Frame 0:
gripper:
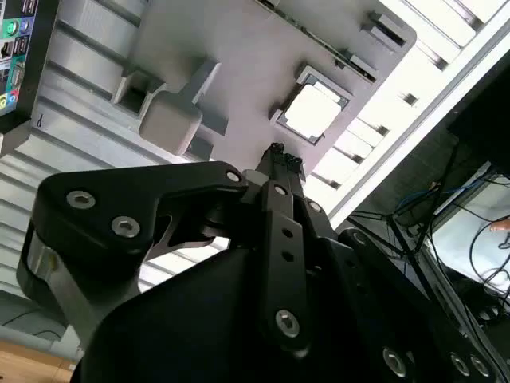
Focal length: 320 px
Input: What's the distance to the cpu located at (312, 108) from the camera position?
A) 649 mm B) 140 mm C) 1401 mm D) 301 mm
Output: D
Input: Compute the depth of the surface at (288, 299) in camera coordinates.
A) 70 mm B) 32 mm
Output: A
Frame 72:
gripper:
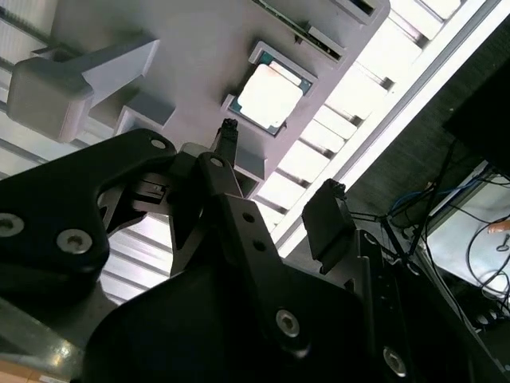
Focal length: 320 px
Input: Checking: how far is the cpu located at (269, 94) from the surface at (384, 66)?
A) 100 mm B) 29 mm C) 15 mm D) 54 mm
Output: A
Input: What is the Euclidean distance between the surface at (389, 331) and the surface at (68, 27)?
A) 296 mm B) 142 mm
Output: A
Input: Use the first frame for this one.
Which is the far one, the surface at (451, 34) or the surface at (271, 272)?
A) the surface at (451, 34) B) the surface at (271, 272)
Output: A
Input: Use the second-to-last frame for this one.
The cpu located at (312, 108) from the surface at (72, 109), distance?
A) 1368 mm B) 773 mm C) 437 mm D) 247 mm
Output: D
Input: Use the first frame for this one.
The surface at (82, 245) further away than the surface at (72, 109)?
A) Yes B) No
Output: B
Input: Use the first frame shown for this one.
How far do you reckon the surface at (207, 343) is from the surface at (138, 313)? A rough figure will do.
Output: 14 mm
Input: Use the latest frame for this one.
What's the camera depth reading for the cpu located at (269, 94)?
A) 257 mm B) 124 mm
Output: A
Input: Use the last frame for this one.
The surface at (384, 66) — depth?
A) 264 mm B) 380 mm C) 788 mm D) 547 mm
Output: A
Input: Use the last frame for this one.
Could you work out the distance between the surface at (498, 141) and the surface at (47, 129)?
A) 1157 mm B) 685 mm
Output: A
